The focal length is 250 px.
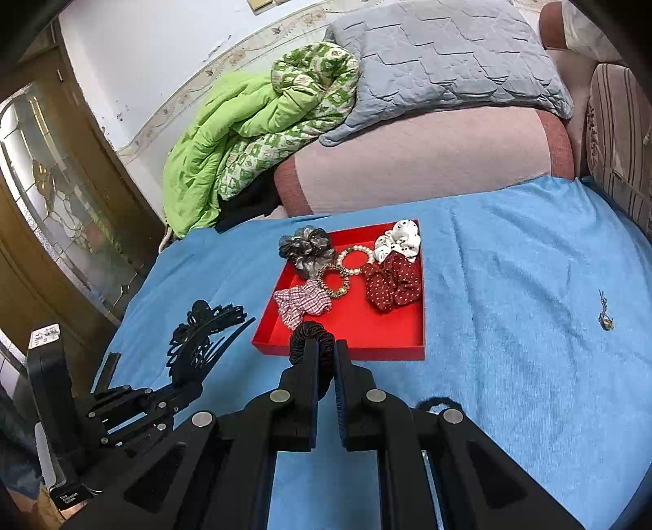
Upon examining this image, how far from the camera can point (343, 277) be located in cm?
40.2

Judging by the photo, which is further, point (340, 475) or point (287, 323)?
point (287, 323)

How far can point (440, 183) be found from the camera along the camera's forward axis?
0.481 meters

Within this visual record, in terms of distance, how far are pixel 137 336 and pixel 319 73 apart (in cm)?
80.0

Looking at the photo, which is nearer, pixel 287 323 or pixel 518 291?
pixel 518 291

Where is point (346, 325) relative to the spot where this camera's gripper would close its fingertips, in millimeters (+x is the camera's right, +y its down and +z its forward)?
(33, 25, 215)

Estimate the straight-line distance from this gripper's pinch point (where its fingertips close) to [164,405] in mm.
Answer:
144

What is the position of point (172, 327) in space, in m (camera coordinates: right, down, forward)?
(-0.341, 0.107, 0.493)

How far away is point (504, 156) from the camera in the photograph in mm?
383

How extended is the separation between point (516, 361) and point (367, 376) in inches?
9.46

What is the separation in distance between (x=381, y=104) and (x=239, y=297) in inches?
19.57

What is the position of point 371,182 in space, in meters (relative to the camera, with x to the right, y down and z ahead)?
(0.114, -0.224, 0.532)

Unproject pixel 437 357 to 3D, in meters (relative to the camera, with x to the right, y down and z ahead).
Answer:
(0.136, 0.089, 0.262)

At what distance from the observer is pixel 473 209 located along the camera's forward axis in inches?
16.03

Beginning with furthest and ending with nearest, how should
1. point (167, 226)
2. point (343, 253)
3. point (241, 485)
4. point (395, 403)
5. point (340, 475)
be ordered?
point (167, 226) → point (343, 253) → point (340, 475) → point (395, 403) → point (241, 485)

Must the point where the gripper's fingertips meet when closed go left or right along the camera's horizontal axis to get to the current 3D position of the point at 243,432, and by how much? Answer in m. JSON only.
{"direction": "left", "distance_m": 0.024}

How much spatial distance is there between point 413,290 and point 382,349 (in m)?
0.093

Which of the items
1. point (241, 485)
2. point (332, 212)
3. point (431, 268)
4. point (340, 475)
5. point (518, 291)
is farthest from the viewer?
point (332, 212)

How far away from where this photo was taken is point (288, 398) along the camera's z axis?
0.246 feet

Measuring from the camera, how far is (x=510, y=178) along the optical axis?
1.330 ft

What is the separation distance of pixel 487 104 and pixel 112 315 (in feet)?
5.047

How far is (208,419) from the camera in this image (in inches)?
2.50

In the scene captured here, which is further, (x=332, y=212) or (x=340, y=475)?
(x=332, y=212)

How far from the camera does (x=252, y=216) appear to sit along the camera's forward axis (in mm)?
716

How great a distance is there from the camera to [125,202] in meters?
0.933

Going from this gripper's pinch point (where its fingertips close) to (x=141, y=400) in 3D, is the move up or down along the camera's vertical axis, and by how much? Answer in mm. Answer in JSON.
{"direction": "down", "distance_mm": 67}

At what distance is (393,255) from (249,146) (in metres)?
0.526
